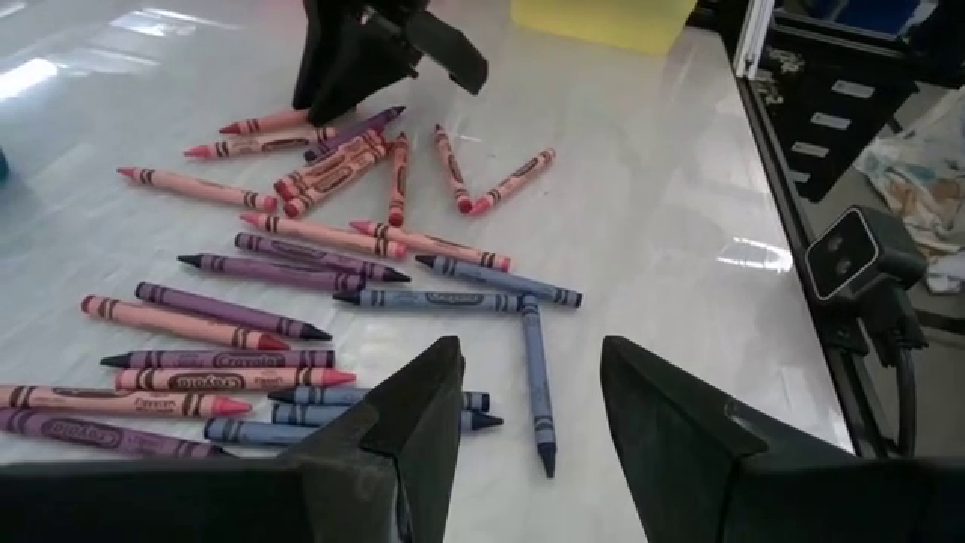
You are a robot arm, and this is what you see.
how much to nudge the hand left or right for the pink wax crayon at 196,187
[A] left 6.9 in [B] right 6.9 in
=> [A] left 6.9 in
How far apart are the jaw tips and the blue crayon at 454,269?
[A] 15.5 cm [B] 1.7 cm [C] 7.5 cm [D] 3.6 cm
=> [A] 15.5 cm
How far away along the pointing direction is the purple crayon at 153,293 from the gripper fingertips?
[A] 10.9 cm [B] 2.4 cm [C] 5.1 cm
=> [A] 10.9 cm
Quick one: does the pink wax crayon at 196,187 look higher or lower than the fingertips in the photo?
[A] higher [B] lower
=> [A] higher
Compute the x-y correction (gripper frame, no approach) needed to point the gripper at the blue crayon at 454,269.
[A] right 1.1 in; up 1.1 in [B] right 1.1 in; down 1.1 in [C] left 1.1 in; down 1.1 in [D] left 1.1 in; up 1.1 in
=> [C] left 1.1 in; down 1.1 in
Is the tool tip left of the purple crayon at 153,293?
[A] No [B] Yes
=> [A] No
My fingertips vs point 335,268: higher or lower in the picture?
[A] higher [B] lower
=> [B] lower
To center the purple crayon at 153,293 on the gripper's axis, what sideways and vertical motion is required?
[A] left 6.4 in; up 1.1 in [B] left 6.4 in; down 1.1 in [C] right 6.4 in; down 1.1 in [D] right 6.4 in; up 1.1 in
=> [B] left 6.4 in; down 1.1 in
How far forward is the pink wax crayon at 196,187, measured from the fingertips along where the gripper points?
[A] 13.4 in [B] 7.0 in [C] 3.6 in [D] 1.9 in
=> [B] 7.0 in
